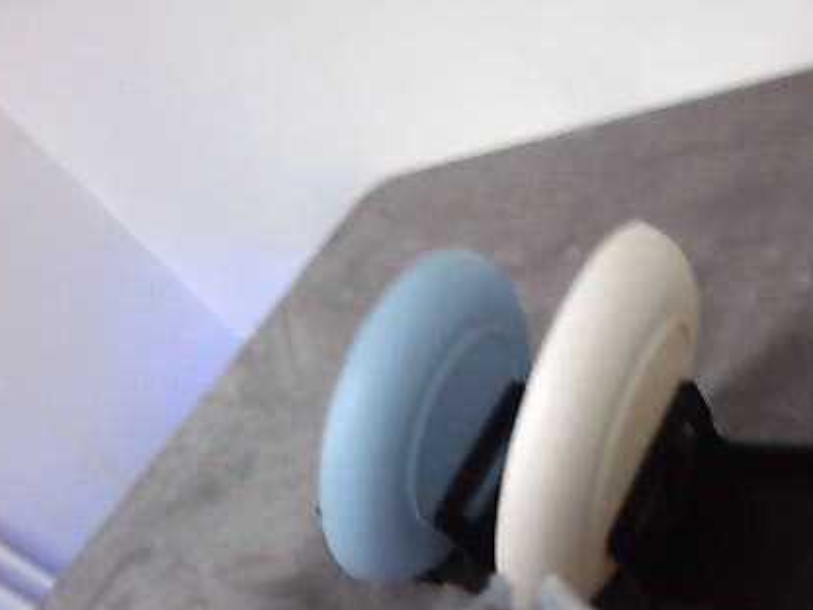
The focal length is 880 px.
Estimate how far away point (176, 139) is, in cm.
119.0
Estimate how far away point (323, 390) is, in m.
0.823
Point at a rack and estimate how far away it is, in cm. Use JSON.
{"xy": [767, 536], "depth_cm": 45.9}
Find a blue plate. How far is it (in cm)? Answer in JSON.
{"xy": [401, 429], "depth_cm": 44.7}
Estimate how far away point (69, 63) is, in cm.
115.3
